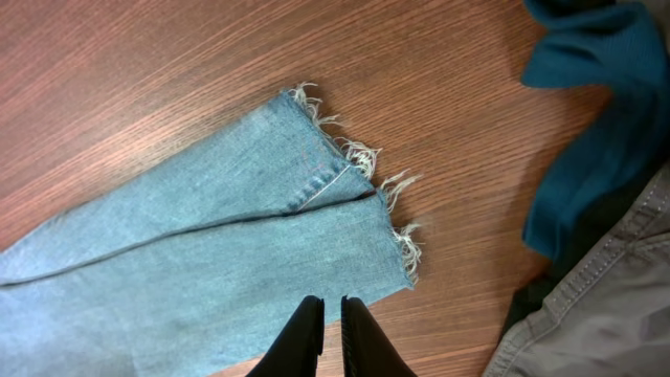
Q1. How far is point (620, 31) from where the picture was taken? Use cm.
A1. 14.4

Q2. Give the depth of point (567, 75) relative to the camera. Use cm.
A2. 18.3

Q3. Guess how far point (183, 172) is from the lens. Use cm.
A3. 26.9

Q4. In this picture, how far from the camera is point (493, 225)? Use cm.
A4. 23.4

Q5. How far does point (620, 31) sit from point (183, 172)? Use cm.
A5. 27.7

